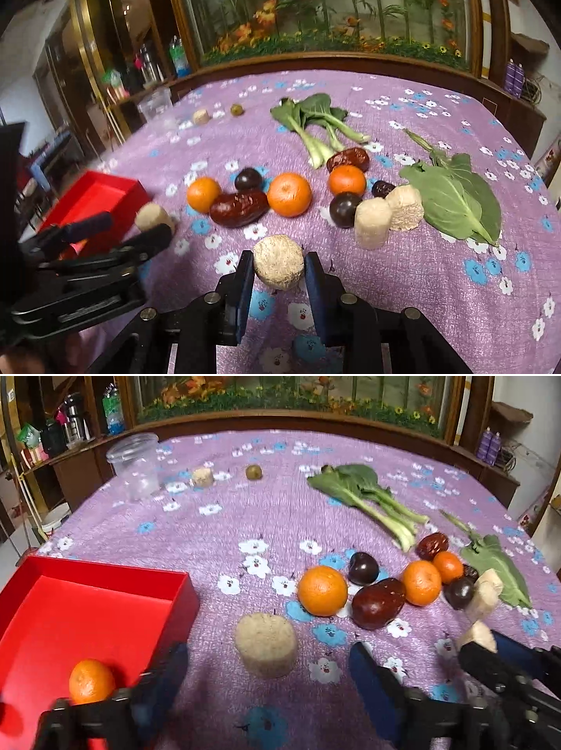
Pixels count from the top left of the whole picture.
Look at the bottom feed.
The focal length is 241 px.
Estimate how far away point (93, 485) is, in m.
1.077
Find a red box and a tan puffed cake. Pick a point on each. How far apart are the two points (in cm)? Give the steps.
Red box: pixel (187, 596), depth ≈ 15.3 cm
Tan puffed cake: pixel (265, 645), depth ≈ 12.3 cm
Gap in the image plane ≈ 5.7 cm
Depth gap = 15.3 - 12.3 = 3.0 cm
Straight-line distance = sqrt(gap in the image plane^2 + depth gap^2) = sqrt(5.7^2 + 3.0^2) = 6.4 cm
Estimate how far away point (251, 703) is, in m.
0.127
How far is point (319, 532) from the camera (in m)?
0.238
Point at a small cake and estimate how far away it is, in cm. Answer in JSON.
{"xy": [202, 476], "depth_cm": 30.4}
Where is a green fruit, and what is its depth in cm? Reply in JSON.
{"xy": [253, 472], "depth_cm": 31.8}
